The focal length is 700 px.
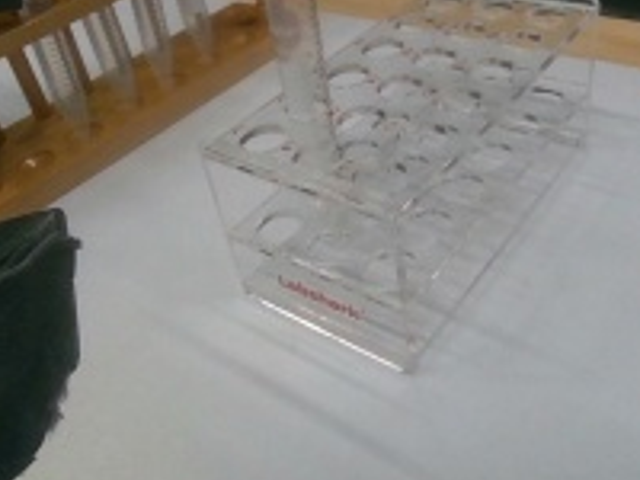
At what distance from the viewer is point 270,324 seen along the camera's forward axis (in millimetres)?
269

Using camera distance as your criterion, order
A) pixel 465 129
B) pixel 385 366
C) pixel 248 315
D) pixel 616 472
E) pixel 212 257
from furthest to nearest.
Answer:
pixel 212 257
pixel 248 315
pixel 385 366
pixel 465 129
pixel 616 472

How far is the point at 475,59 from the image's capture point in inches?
10.15

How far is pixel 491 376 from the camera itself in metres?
0.235

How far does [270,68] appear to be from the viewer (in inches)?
16.93

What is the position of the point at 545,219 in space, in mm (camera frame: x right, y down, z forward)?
(95, -9, 289)

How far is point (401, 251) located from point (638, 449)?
0.092m

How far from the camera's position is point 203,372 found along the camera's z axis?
256mm

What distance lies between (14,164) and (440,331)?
23.7cm

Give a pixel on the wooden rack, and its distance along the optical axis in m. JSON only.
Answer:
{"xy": [62, 152], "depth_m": 0.360}

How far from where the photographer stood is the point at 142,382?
10.12 inches

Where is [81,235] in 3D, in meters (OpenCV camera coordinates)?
(-0.112, -0.003, 0.331)

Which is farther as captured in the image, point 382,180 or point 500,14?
point 500,14

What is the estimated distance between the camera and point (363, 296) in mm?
235

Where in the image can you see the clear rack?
(417, 180)

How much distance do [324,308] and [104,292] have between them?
0.103 metres

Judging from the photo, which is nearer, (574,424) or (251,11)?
(574,424)

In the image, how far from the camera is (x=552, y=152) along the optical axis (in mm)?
316

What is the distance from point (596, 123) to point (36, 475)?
0.925 ft
